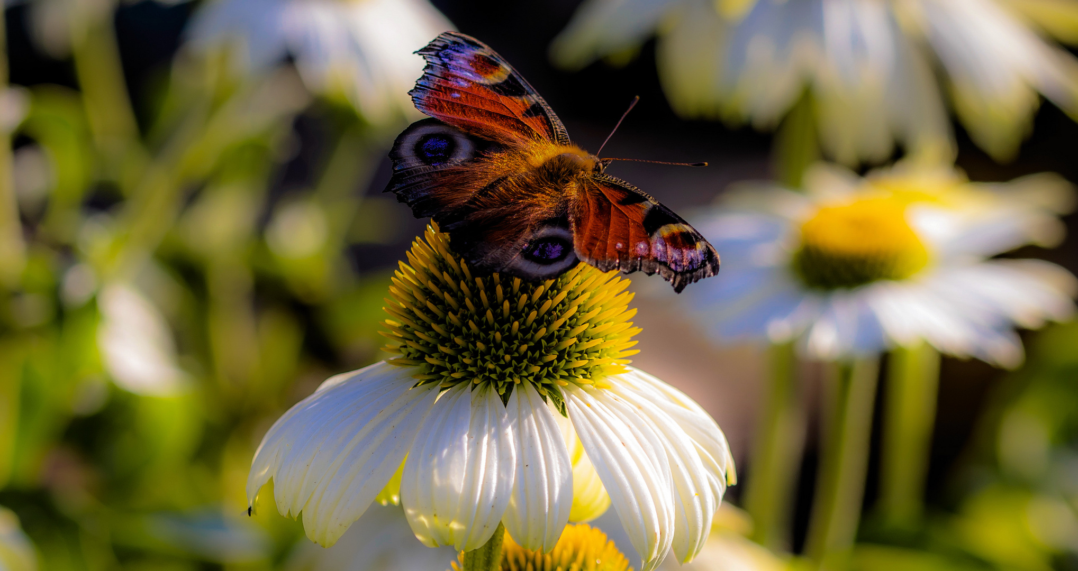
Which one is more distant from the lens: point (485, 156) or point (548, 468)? Point (485, 156).
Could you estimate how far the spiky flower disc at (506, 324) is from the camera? Roughly 6.2 inches.
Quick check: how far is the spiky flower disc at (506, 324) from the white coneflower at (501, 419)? Roughly 0.6 inches.
